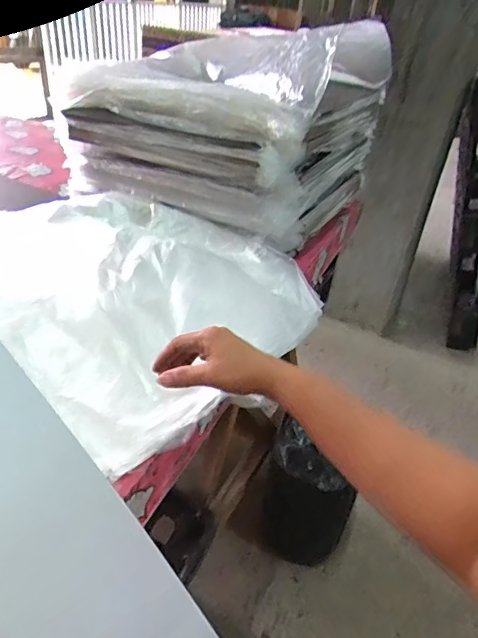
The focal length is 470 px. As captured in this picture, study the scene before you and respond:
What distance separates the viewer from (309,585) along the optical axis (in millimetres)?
1194

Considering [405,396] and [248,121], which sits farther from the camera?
[405,396]

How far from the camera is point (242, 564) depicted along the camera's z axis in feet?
4.26

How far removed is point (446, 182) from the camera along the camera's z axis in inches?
91.51

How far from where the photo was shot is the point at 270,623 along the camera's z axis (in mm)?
1117

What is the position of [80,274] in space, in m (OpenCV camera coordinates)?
(-0.215, -0.060, 0.634)

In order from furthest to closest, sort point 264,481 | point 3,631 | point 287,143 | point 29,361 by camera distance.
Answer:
point 264,481 > point 287,143 > point 29,361 > point 3,631

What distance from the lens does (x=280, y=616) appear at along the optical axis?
1129 mm

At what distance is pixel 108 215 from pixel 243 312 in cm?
35.1

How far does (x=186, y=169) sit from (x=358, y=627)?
113.3 centimetres

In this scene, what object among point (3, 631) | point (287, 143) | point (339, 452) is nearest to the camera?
point (3, 631)

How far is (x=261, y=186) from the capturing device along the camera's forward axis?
2.394 feet

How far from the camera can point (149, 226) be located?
32.36 inches

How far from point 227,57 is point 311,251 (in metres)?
0.41

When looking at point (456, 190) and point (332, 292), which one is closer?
point (332, 292)

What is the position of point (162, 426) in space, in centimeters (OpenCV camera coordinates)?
(-7.9, 11.1, 48.0)

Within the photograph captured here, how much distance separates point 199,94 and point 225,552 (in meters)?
1.16

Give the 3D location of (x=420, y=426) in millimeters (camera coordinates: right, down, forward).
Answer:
(710, 421, 1825)

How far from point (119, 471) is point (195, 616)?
0.492ft

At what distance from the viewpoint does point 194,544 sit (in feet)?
3.13

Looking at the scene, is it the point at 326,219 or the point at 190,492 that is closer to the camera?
the point at 326,219

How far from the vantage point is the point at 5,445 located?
34.5 cm

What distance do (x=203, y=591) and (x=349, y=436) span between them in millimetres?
1142
